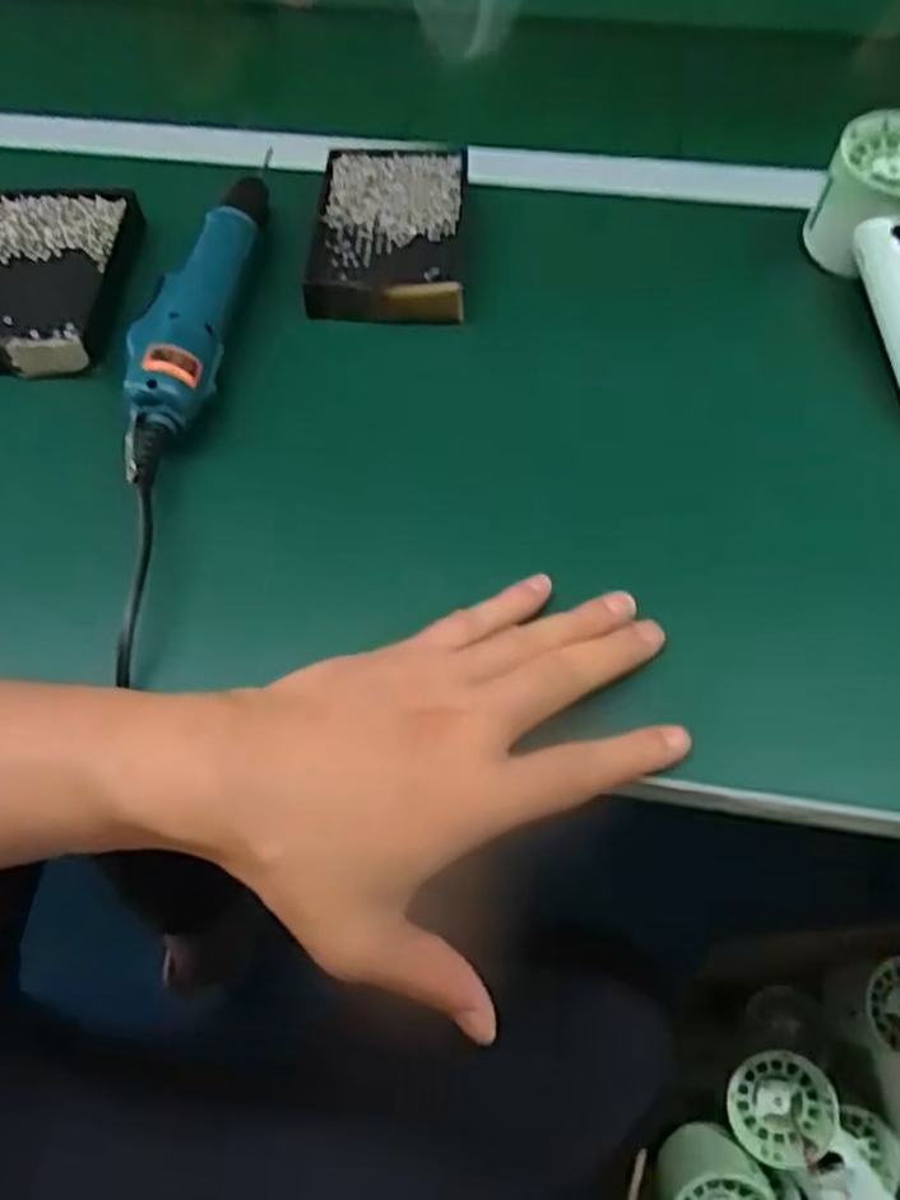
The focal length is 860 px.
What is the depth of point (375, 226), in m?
0.504
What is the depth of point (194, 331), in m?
0.438
